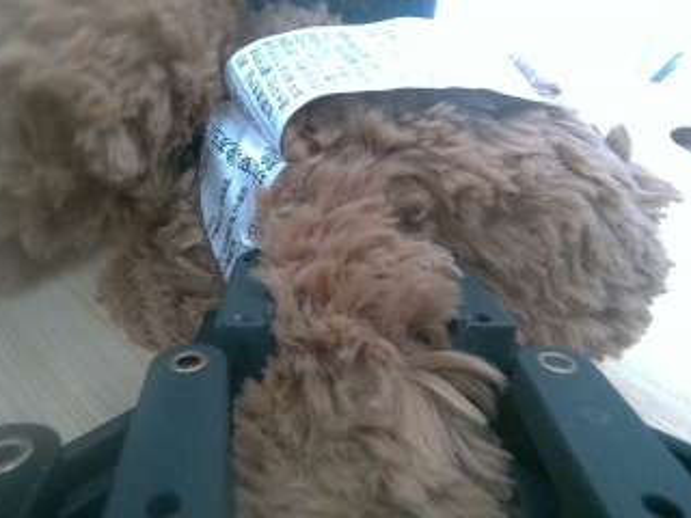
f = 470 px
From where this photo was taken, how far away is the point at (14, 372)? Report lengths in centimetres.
Roughly 17.4 centimetres.
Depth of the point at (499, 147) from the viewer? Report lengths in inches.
Roughly 3.8 inches.
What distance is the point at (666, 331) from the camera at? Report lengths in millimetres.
Roughly 214 millimetres.
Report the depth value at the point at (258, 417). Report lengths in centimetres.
Roughly 7.2 centimetres.
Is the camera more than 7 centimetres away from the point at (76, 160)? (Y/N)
Y.
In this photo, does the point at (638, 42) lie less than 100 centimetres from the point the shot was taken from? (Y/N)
N.
